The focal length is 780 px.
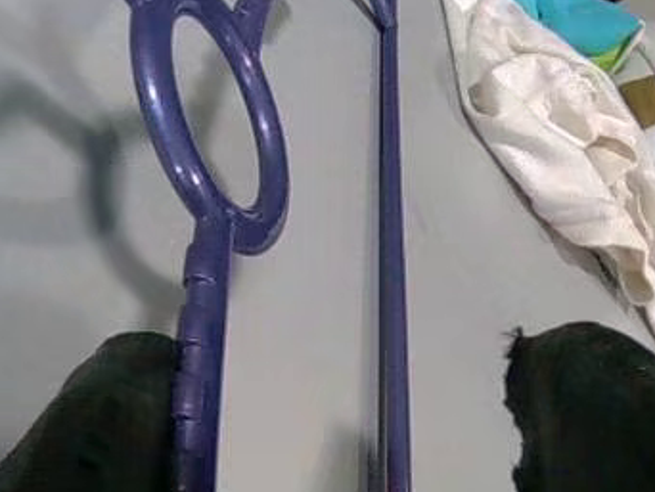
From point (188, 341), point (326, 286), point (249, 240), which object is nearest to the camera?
point (188, 341)

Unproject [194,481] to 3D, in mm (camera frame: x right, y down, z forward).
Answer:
(-15, 27, 87)

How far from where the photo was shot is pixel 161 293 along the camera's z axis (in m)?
0.136

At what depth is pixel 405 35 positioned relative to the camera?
299 millimetres

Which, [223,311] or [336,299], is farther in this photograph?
[336,299]

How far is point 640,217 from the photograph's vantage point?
13.87 inches

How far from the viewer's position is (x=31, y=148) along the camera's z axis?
129mm

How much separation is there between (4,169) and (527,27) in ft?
0.992

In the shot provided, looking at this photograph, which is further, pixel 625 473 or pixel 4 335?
pixel 4 335

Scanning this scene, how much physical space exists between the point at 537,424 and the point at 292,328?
77 millimetres

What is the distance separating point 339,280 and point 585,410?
0.106 m

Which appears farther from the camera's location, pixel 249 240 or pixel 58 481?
pixel 249 240

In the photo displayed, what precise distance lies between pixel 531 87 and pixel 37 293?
0.830 ft

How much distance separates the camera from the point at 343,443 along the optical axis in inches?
6.23

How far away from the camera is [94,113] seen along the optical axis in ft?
0.474

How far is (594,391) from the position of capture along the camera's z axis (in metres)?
0.083

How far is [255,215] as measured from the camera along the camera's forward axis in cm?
13.5

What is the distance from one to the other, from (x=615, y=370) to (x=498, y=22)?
0.305 m

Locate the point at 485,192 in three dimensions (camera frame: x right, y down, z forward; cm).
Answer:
(5.8, -2.0, 29.4)

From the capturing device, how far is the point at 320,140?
0.209 metres

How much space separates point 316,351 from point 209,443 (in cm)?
7.3

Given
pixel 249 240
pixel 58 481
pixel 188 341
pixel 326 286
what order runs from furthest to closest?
pixel 326 286
pixel 249 240
pixel 188 341
pixel 58 481

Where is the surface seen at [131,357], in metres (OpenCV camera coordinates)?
(-0.023, 0.013, 0.091)
